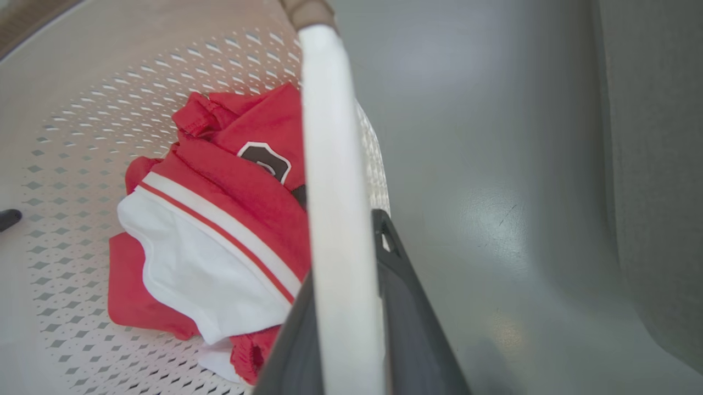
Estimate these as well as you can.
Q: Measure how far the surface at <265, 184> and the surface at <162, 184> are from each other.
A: 66 millimeters
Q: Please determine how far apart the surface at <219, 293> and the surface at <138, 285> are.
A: 82 millimeters
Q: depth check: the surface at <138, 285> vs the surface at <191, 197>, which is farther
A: The surface at <138, 285>
